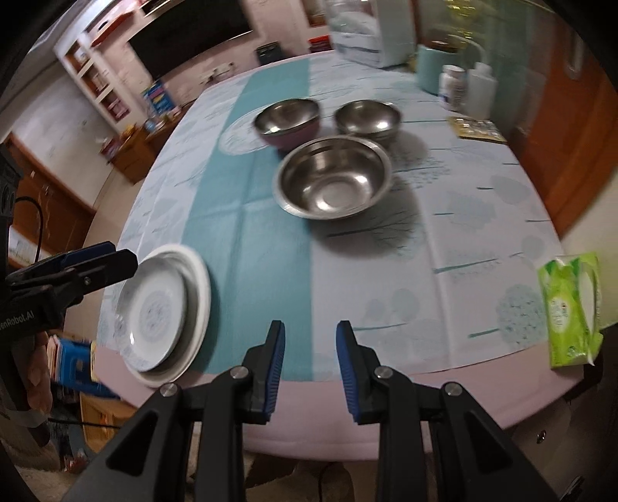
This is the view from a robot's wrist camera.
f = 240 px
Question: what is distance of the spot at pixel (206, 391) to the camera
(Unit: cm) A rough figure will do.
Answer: Approximately 7cm.

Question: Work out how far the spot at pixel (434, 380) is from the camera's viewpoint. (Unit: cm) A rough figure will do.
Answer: Approximately 20cm.

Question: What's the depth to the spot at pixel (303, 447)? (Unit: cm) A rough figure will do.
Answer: Approximately 20cm.

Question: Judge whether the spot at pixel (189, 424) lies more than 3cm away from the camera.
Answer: Yes.

